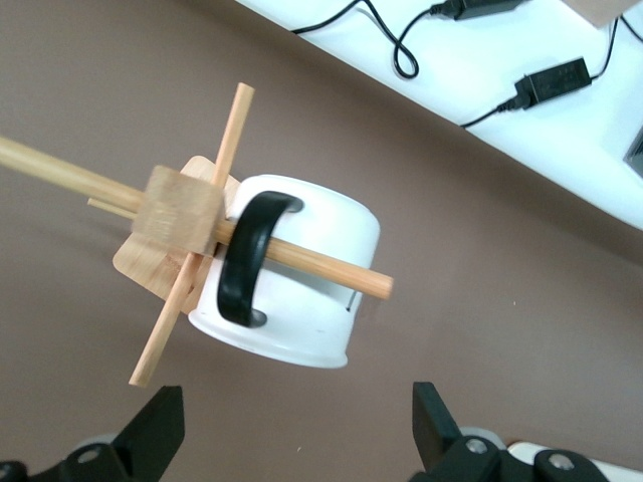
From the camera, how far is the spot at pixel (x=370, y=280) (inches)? 6.1 inches
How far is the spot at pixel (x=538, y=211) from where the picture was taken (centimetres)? 56.8 centimetres
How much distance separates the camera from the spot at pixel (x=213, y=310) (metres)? 0.195 metres
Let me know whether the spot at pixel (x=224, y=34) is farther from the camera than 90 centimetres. no
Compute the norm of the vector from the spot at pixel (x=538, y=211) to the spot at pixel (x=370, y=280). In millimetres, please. 513 millimetres
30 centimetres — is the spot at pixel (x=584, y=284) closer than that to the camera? no
